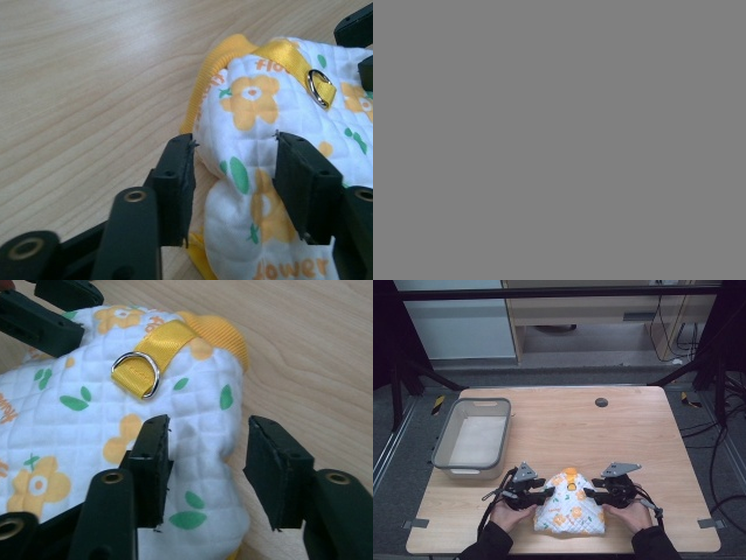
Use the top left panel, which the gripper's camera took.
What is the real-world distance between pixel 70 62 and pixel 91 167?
0.092 metres

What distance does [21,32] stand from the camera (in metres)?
0.214

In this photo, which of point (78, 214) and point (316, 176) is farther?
point (78, 214)

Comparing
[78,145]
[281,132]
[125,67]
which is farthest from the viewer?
[125,67]

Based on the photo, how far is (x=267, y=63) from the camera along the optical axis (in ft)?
0.397

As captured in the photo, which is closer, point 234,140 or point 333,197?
point 333,197

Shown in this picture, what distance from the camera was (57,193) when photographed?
14.7cm

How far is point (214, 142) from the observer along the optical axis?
0.102 meters

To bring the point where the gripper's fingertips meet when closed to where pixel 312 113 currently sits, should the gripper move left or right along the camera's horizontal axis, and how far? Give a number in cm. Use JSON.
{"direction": "right", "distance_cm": 3.6}

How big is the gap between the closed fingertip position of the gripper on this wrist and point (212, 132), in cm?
1.6

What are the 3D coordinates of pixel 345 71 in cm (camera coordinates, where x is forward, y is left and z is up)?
(14.1, -9.4, 4.0)

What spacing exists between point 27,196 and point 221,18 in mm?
216

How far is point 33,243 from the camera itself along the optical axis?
0.057 metres

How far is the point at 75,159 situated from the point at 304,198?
0.134m

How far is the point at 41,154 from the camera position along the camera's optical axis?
15.9 centimetres

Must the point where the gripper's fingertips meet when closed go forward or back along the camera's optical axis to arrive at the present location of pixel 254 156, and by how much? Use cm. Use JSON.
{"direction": "back", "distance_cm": 1.8}

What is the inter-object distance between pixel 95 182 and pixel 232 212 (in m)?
0.092

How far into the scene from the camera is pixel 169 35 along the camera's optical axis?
0.225 metres

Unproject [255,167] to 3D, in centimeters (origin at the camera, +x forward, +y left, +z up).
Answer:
(9.1, -2.5, -1.0)

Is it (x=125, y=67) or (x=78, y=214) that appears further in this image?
(x=125, y=67)

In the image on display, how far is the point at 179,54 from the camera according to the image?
213 millimetres

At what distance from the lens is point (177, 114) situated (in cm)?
18.0

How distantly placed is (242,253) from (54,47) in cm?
20.5

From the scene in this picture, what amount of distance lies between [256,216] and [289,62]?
3.09 inches

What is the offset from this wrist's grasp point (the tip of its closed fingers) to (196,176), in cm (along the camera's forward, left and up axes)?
(4.2, 1.4, -1.5)

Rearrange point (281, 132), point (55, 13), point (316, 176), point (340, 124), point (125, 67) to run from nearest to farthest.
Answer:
point (316, 176)
point (281, 132)
point (340, 124)
point (125, 67)
point (55, 13)

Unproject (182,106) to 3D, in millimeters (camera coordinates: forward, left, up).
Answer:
(184, 2, 24)
